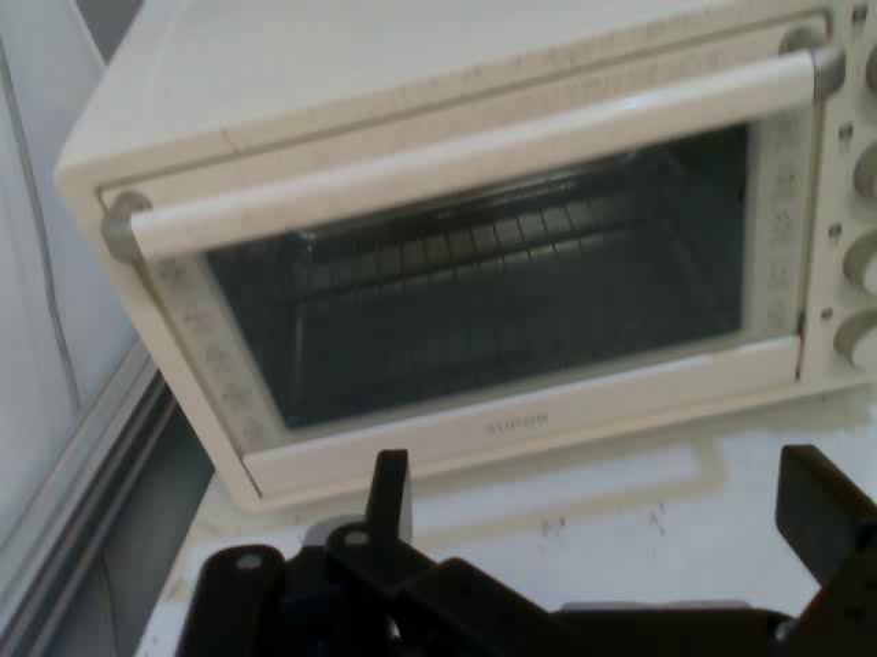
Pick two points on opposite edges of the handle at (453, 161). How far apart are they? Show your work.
Real size ~ 37.3 cm
Endpoints: (109, 242), (844, 71)
Size in the image = sqrt((844 - 109)**2 + (242 - 71)**2) = 755 px
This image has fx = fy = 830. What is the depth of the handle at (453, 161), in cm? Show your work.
Distance = focal length * real size / size in the image = 830 * 37.3 / 755 = 41.0 cm
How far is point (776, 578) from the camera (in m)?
0.485
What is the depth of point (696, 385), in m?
0.559
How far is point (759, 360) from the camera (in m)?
0.551
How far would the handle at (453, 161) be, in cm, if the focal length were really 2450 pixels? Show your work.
Distance = focal length * real size / size in the image = 2450 * 37.3 / 755 = 121.0 cm
